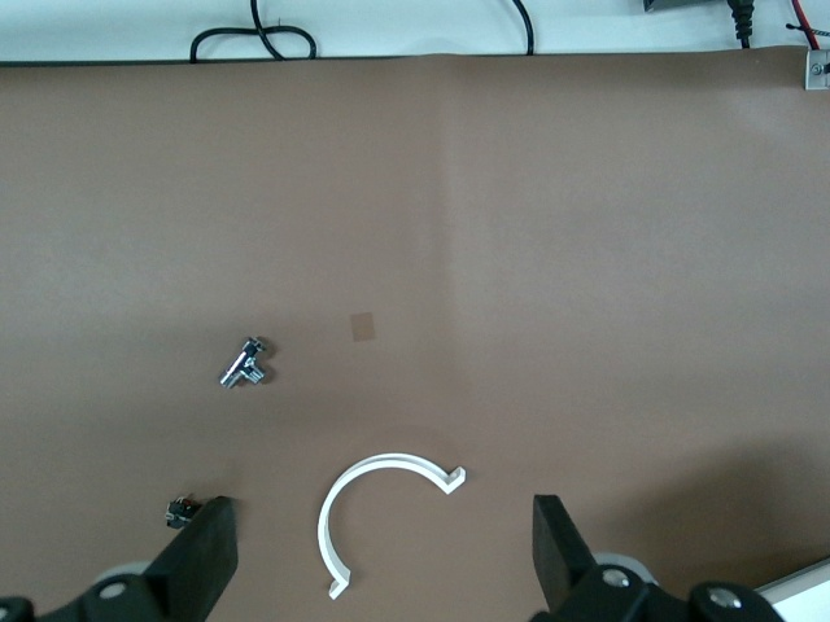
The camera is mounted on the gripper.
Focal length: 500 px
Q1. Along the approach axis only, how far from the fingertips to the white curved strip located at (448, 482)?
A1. 0.364 m

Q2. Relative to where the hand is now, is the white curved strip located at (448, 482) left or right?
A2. right

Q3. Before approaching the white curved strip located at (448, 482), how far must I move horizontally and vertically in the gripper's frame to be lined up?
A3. right by 0.041 m and down by 0.149 m

